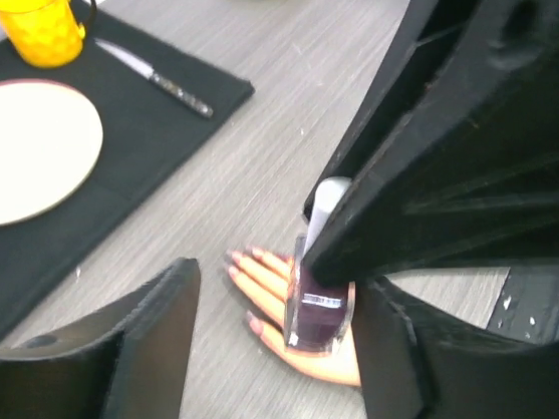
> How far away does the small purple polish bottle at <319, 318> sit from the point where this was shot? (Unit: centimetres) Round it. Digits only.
12
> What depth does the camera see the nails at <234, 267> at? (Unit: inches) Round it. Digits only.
15
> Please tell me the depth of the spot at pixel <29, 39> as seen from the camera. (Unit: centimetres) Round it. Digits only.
50
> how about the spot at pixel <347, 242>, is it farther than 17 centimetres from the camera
No.
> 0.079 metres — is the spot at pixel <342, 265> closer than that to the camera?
No.
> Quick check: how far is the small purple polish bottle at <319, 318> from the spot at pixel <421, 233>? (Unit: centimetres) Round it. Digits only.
4
